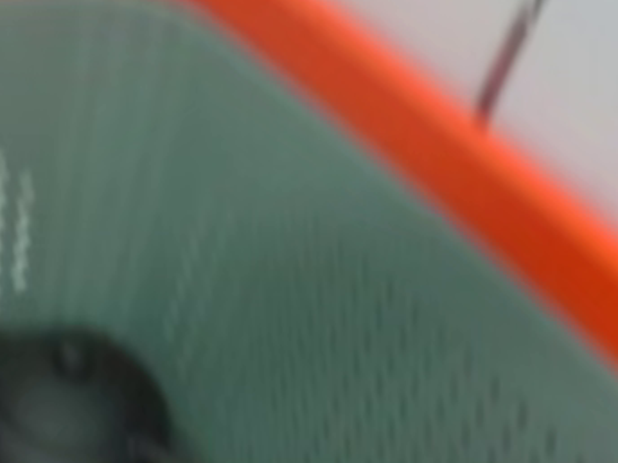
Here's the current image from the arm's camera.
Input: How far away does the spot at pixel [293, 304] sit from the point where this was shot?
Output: About 34.0 cm.
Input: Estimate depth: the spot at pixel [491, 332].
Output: Depth: 29.0 cm.
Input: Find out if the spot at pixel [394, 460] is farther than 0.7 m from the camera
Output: No.
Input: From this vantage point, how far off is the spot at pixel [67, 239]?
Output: 38.7 cm from the camera.
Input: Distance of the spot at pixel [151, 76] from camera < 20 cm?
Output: No.
